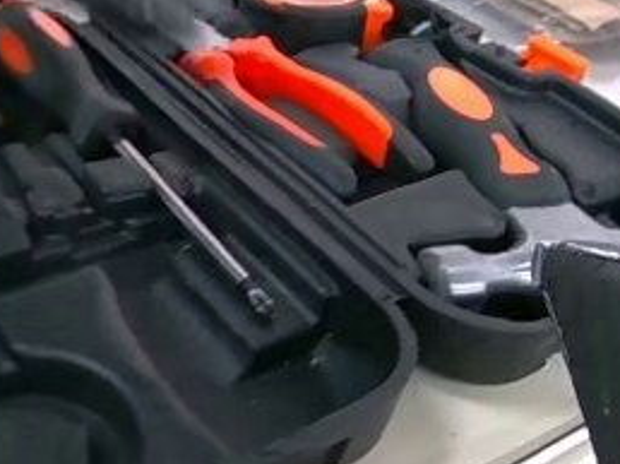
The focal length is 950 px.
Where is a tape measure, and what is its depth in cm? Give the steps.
Position in the image: (308, 8)
Endpoints: (241, 9), (392, 9)
Apparent size = 392 − 241 = 151 px
Physical size ≈ 6.4 cm
Distance = focal length × physical size / apparent size = 950 × 6.4 / 151 = 40.3 cm
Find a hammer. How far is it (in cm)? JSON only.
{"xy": [469, 133], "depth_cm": 32.7}
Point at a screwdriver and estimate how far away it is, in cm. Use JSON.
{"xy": [37, 49], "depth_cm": 33.7}
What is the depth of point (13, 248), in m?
0.275
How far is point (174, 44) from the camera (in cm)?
34.8
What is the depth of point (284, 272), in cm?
27.7
